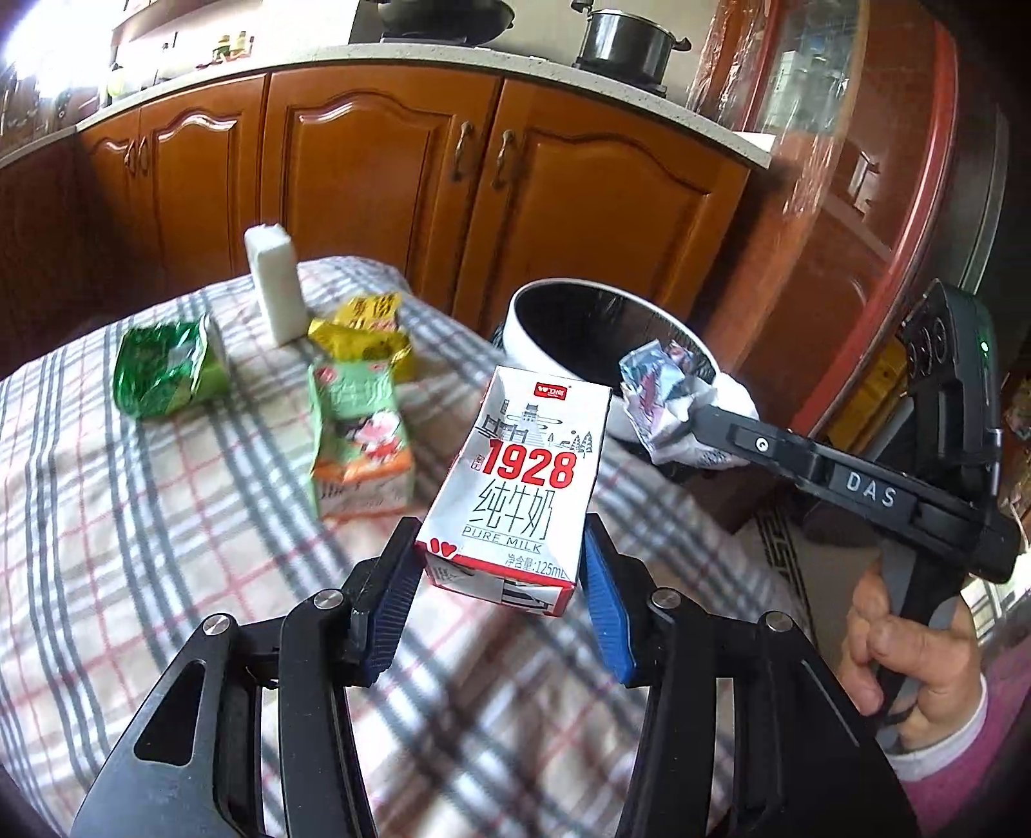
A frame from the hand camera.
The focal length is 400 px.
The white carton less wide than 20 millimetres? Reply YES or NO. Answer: NO
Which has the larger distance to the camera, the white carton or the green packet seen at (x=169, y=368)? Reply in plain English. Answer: the green packet
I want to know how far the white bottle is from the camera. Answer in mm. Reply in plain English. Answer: It's about 206 millimetres away.
